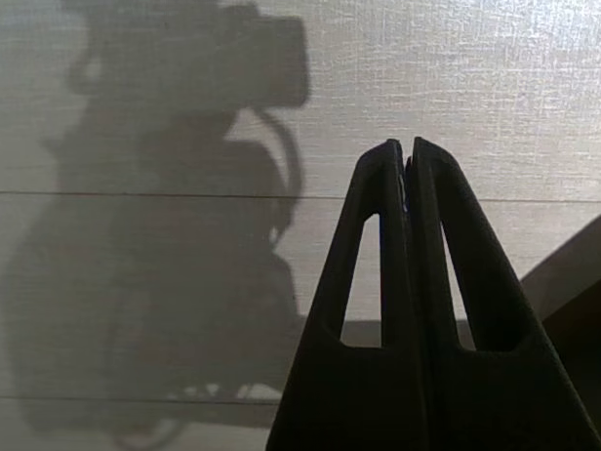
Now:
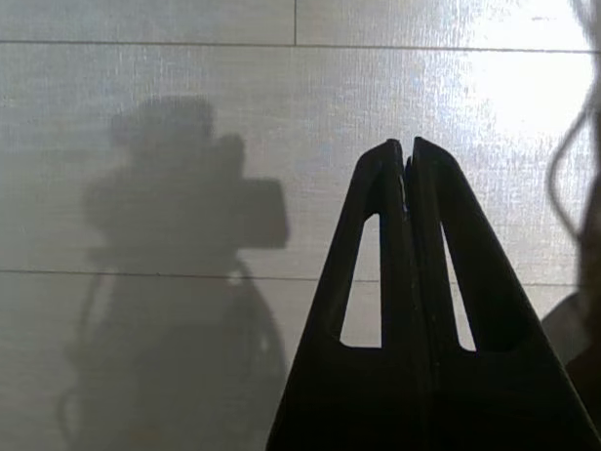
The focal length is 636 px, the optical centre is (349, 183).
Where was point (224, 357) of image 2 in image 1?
[209, 282]
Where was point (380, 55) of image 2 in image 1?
out of view
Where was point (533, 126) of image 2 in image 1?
[580, 14]
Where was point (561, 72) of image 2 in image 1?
out of view
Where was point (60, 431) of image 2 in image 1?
[38, 355]
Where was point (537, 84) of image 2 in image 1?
out of view
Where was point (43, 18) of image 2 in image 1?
out of view
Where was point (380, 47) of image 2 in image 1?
out of view
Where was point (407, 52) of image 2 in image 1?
out of view
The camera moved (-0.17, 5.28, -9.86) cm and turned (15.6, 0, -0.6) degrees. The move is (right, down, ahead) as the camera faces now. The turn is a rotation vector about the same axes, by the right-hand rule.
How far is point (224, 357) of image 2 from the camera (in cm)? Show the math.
In image 1: (209, 282)
Lens distortion: small
Without the rotation = (209, 282) rotated by (-15.6, 0, 0.6) degrees = (195, 470)
Disparity in y = 470 - 357 = 113 px
Pixels from centre = 470 - 183 = 287 px
Depth = (focal length * move down - pixels from centre * move ahead) / disparity = (636 * 5.28 - 287 * (-9.86)) / 113 = (3358.08 - (-2829.82)) / 113 = 6187.9 / 113 = 54.8 cm
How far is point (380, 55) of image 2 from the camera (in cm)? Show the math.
In image 1: out of view, so can't triangulate
Depth ≈ 51.5 cm
